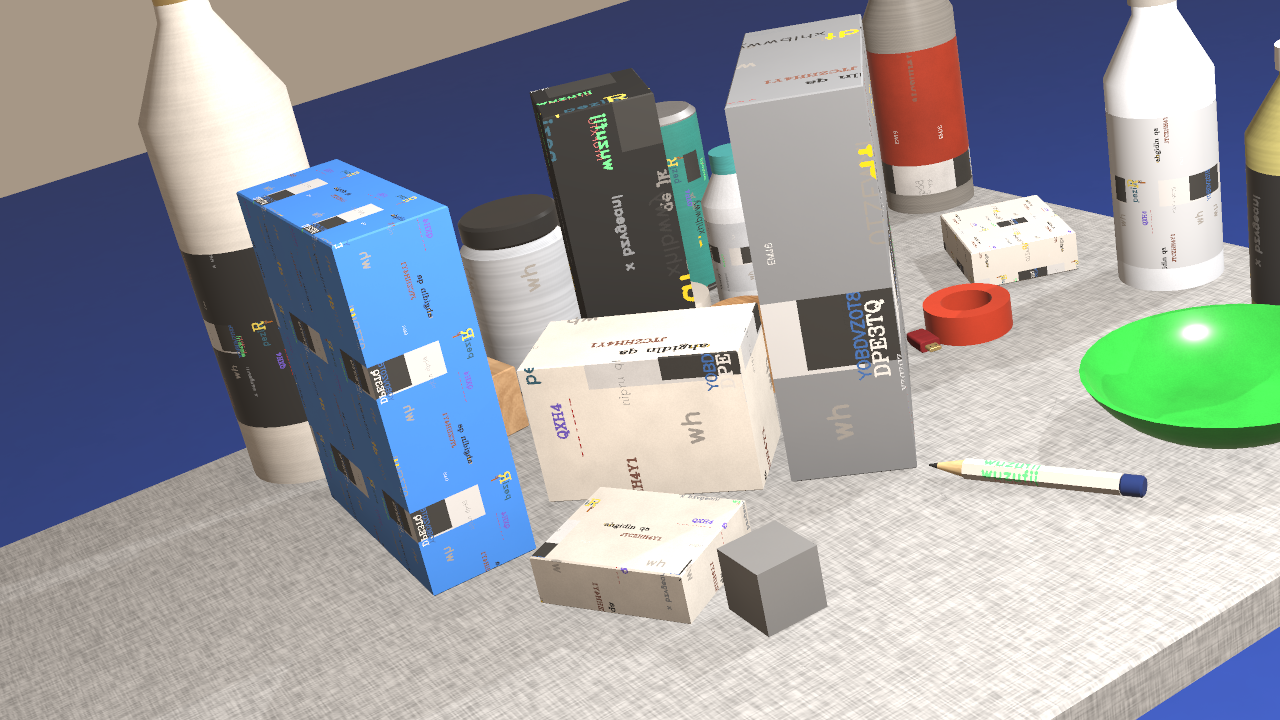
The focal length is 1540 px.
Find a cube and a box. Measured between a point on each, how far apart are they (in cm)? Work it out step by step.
Cube: at (772, 577), depth ≈ 70.1 cm
Box: at (639, 553), depth ≈ 74.7 cm
Offset in the image plane ≈ 6.1 cm
Depth offset = 74.7 - 70.1 = 4.6 cm
Distance = √(offset in the image plane² + depth offset²) = √(6.1² + 4.6²) = 7.6 cm
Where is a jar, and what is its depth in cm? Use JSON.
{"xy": [516, 273], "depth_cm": 97.1}
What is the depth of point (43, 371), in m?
3.342
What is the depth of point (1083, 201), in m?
3.042
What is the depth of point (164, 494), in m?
0.986
